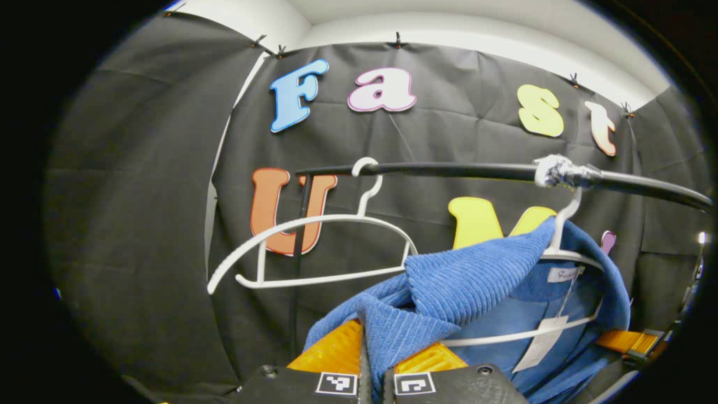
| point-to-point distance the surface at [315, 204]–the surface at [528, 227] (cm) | 57.8 |
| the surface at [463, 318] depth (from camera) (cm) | 9.1 |
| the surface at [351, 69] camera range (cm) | 63.4 |
